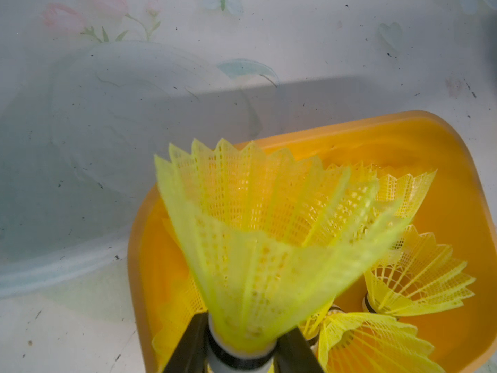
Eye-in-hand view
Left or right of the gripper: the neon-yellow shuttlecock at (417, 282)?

right

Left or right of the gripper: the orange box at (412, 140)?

right

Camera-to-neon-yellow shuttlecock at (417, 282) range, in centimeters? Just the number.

18.0

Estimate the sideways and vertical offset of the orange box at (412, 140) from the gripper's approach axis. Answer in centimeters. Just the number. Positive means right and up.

(12.5, 3.7)

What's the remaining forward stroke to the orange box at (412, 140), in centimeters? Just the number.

10.0

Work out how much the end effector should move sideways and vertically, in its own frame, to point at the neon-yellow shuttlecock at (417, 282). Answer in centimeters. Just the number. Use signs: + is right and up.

(13.8, -5.8)

